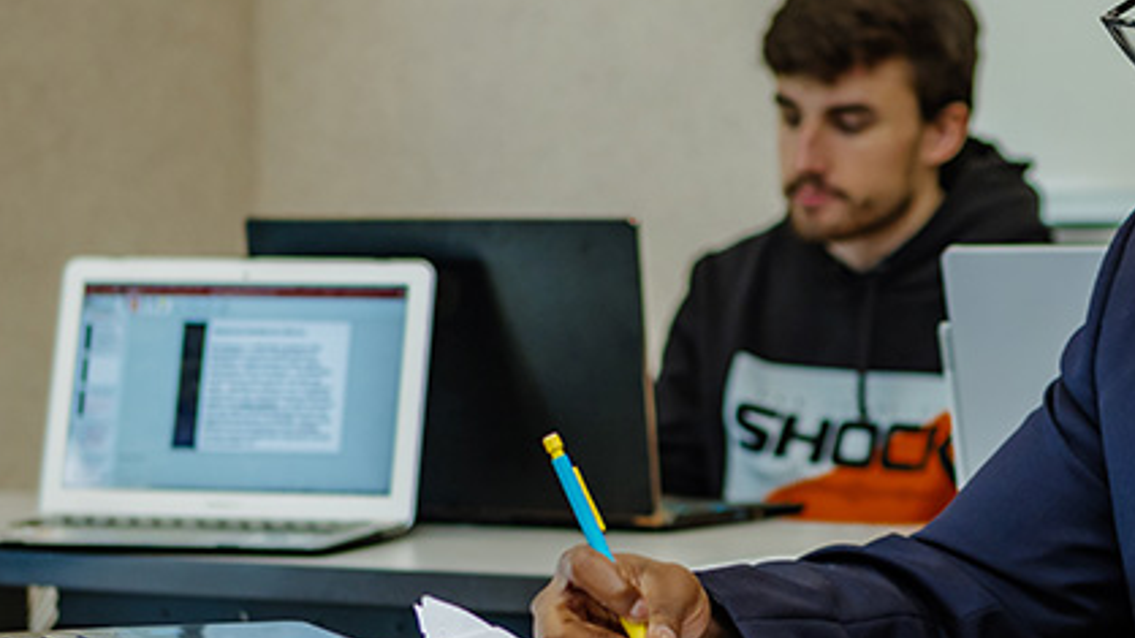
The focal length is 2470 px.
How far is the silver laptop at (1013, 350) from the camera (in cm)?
215.6
